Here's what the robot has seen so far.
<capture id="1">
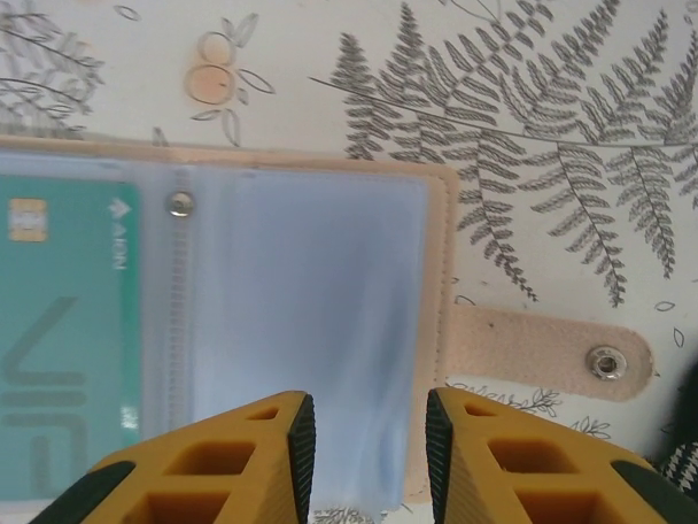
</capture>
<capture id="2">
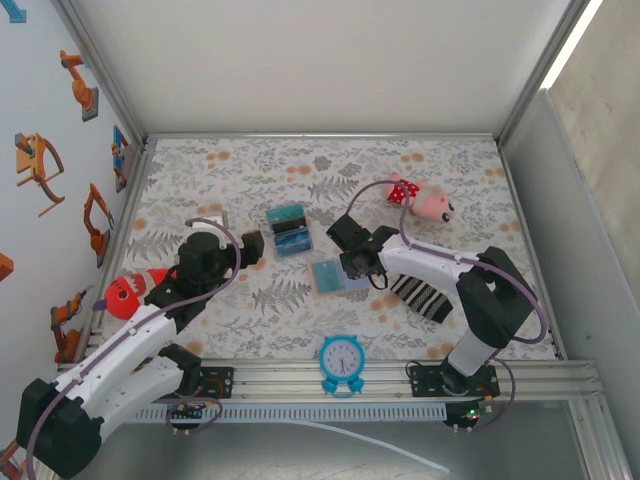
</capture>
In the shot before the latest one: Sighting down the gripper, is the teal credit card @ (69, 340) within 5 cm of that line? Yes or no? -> No.
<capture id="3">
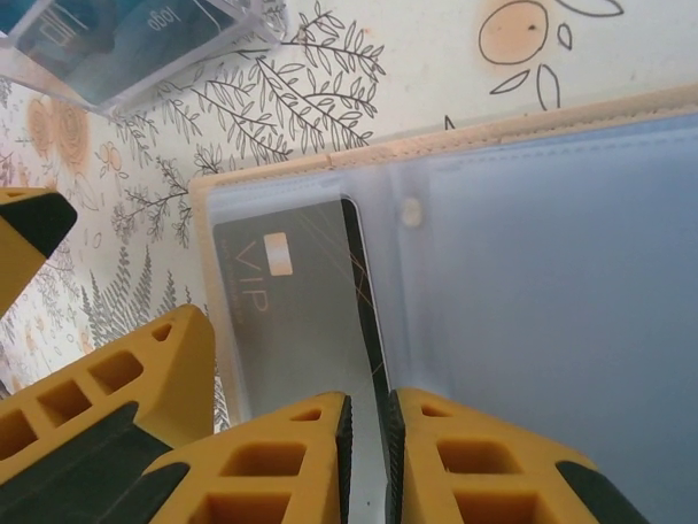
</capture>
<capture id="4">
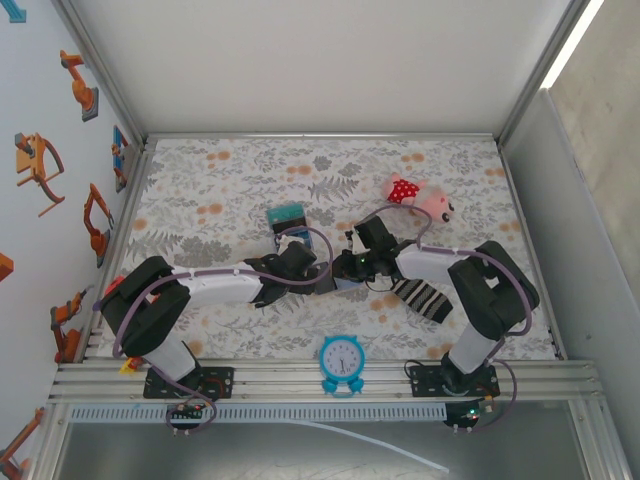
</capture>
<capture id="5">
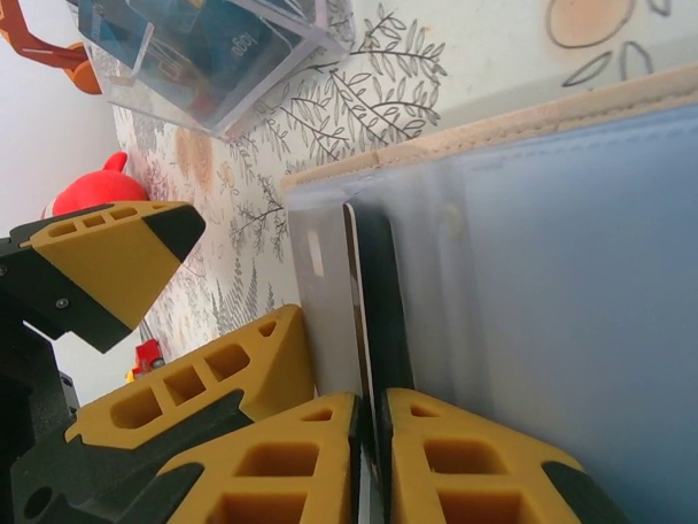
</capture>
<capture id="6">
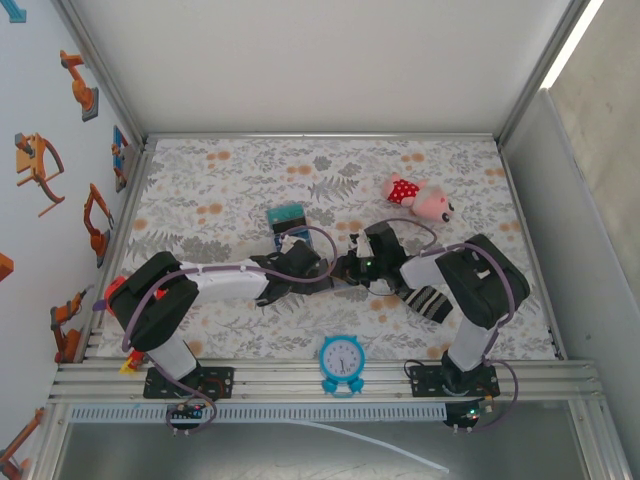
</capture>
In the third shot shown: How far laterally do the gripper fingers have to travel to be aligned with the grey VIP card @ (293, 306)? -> Maybe 2.1 cm to the left.
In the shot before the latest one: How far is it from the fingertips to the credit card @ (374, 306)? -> About 2.2 cm straight-line.
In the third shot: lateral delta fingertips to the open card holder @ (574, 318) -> Looks like 3.6 cm to the right.
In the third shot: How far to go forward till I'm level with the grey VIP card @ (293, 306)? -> Roughly 3.6 cm.
